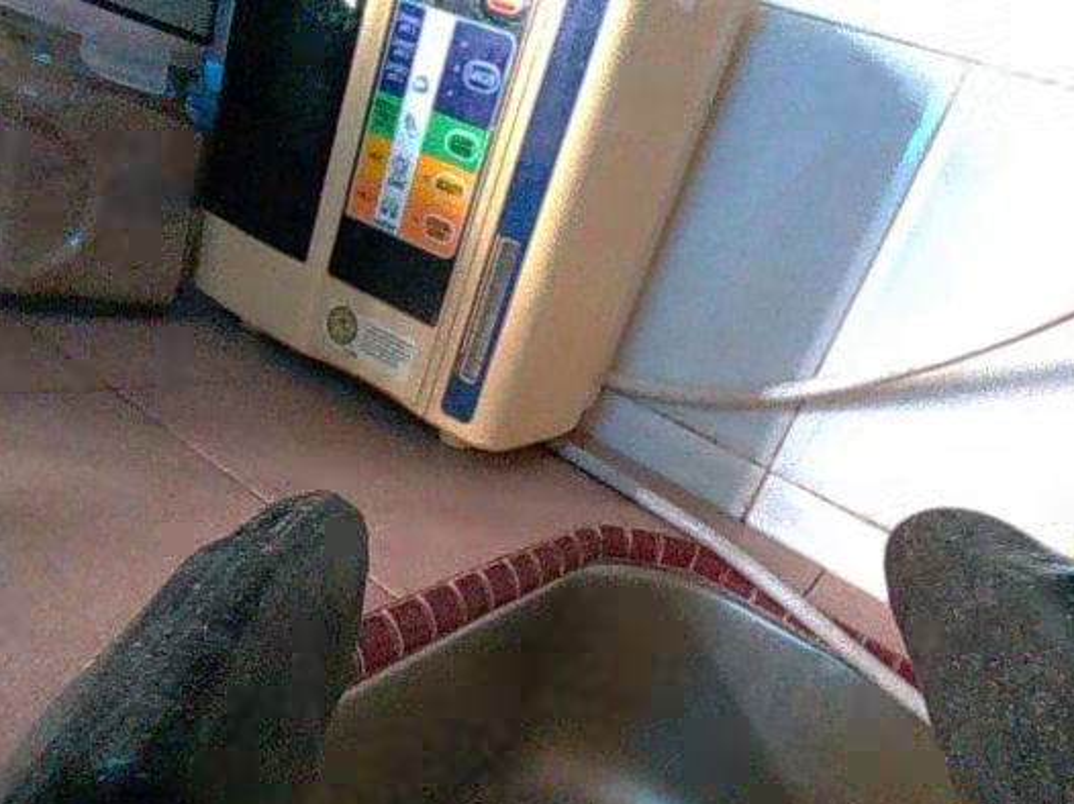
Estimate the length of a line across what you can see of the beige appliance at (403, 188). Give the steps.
Physical size: about 24.5 cm
Edges: (212, 156), (661, 232)
Size in the image = sqrt((661 - 212)^2 + (232 - 156)^2) = 455 px
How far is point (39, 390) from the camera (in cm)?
34.1
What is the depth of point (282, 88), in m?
0.41
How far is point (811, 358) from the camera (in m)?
0.47
